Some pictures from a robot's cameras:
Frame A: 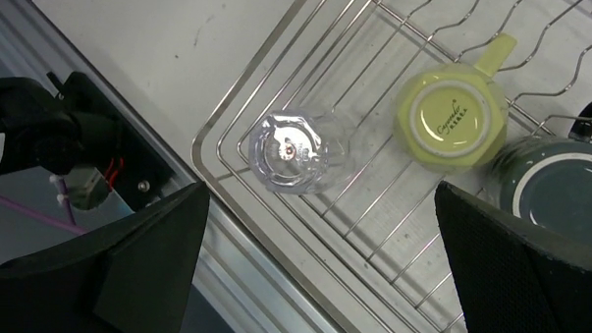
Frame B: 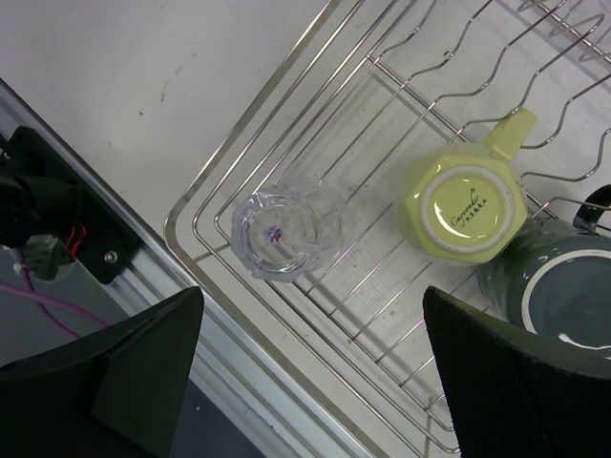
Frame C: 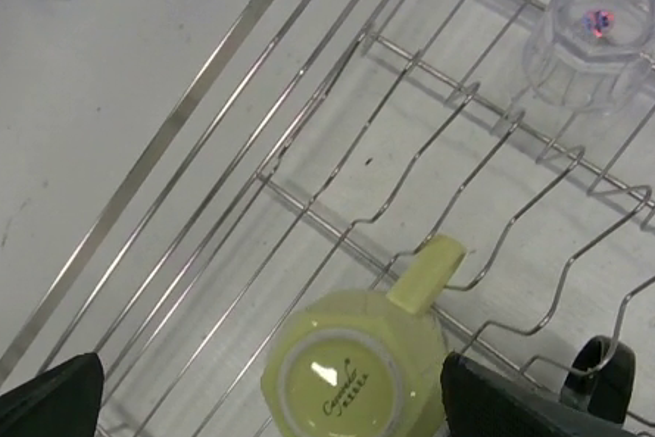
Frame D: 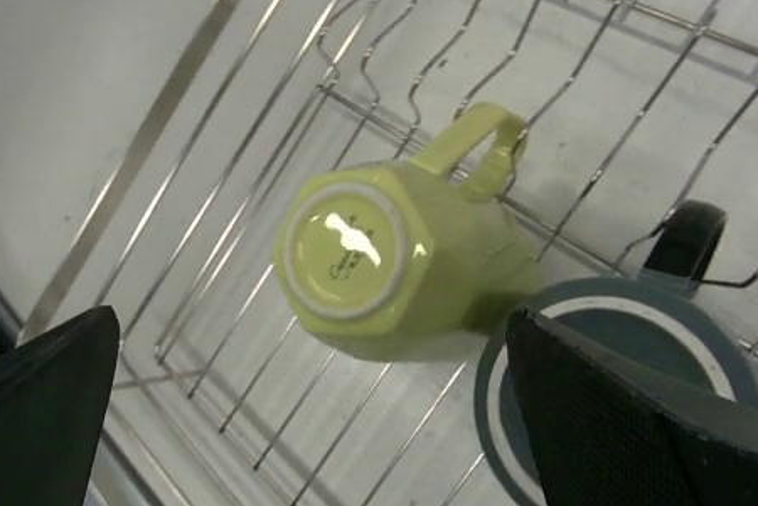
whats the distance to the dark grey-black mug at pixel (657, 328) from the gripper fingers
Looks like 11.2 cm.
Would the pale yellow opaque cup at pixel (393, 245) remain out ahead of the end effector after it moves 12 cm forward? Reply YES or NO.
NO
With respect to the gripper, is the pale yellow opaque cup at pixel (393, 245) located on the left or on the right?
right
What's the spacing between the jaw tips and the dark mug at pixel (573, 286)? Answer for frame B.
Around 16.7 cm to the dark mug at pixel (573, 286).
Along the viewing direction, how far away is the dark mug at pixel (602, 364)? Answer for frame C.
Close to 23.5 cm.
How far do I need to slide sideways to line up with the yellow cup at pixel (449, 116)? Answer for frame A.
Just about 8.0 cm to the right.
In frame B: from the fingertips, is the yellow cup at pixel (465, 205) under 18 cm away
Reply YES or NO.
YES
